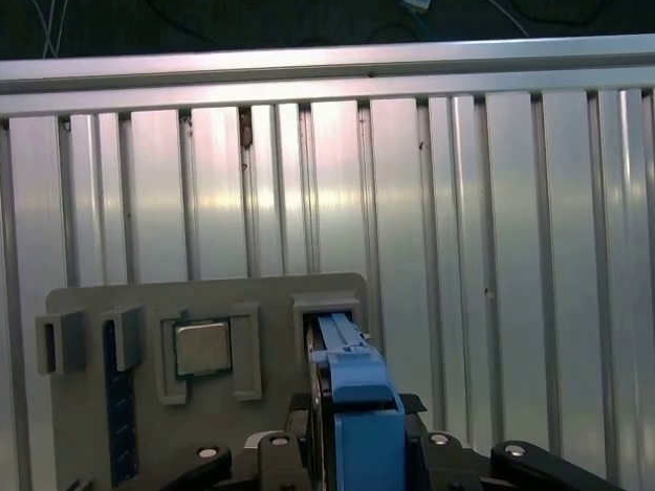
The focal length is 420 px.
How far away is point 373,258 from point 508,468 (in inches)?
7.23

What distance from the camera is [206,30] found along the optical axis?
44.19 inches

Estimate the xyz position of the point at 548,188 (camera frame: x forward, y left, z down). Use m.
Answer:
(0.285, -0.152, -0.039)

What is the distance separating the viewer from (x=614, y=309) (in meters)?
0.285

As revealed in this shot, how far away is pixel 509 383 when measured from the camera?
282 millimetres

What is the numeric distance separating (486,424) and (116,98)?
1.092 feet

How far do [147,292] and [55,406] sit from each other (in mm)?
95

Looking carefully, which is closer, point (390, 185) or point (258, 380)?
point (258, 380)

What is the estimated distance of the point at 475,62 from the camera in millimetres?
283

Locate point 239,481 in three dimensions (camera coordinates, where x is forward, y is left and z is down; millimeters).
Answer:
(101, 22, 59)

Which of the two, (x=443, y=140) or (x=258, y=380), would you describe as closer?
(x=258, y=380)

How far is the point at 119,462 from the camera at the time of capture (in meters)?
0.245

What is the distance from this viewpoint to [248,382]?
0.852ft

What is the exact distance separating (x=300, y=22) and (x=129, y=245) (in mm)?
1046

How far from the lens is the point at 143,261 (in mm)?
275

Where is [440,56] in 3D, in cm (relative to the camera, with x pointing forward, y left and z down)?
(28.2, -7.7, -12.9)

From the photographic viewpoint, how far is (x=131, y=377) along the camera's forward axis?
262mm

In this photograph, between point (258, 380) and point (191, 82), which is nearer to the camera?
point (258, 380)

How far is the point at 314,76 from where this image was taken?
0.284 metres

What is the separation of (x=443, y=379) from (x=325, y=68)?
8.89 inches

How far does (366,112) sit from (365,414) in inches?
8.53
